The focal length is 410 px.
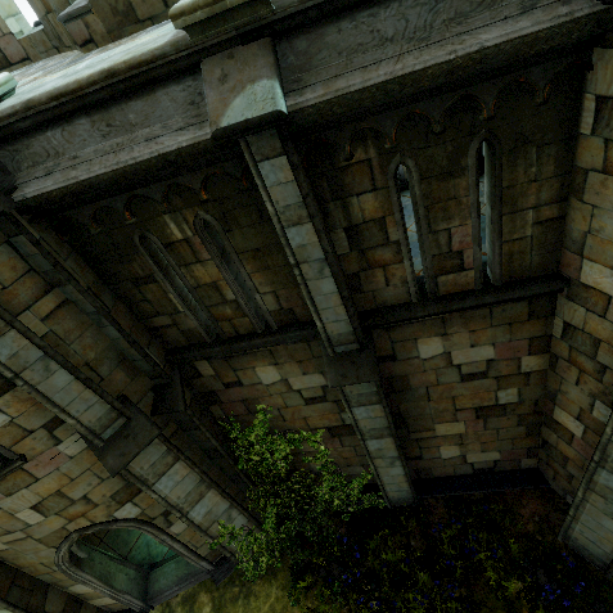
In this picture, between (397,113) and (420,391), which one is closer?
(397,113)

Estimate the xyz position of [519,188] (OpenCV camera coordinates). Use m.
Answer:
(2.70, -1.50, 5.19)

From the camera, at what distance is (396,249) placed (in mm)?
5930

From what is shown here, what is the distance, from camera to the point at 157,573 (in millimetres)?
10766

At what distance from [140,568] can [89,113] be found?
10.8 meters

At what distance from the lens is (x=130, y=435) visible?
715 cm

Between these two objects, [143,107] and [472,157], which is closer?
[143,107]

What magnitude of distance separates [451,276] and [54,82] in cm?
568

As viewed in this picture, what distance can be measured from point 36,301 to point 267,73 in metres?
4.56

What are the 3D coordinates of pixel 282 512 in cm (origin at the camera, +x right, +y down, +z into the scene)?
(-63, 528, 1078)

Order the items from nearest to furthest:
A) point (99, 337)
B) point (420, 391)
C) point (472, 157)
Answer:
point (472, 157) < point (99, 337) < point (420, 391)

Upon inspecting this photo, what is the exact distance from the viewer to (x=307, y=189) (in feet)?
15.7

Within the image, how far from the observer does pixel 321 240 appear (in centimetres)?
526

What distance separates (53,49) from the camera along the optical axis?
9310 millimetres

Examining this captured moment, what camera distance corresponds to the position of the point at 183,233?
5789 mm

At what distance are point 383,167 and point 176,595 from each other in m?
11.4

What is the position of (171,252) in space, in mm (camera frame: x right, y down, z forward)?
(-2002, -807, 6046)

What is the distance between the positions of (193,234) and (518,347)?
5732 mm

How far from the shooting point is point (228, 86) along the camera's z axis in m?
3.91

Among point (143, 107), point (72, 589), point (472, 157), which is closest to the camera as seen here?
point (143, 107)

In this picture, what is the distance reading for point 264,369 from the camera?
26.0 feet

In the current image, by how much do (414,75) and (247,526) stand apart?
946 centimetres
